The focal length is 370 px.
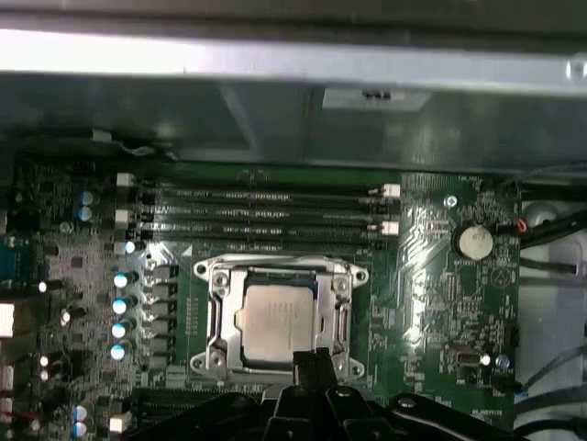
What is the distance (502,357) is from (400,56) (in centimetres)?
21.2

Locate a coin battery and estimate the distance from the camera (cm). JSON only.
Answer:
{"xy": [474, 242], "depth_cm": 21.1}

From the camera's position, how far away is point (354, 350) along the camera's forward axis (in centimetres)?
21.5

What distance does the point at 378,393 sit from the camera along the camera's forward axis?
21.5 centimetres

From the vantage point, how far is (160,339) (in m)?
0.208

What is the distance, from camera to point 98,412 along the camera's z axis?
21.3 centimetres

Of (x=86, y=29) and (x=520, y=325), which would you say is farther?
(x=520, y=325)

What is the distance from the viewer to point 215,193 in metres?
0.214

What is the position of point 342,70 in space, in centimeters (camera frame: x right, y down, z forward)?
(0.9, -2.8, 6.7)

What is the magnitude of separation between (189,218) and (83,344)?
98mm

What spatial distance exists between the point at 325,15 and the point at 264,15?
0.011 meters

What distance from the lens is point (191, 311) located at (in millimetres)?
215

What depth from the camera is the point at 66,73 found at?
0.223ft

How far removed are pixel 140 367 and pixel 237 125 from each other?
0.519ft

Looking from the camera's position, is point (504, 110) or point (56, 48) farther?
point (504, 110)

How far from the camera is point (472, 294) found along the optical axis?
8.53 inches

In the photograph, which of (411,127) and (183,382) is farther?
(183,382)

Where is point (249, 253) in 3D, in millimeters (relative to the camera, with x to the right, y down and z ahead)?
(-25, 17, 215)

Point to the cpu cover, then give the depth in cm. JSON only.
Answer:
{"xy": [219, 317], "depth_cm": 21.0}
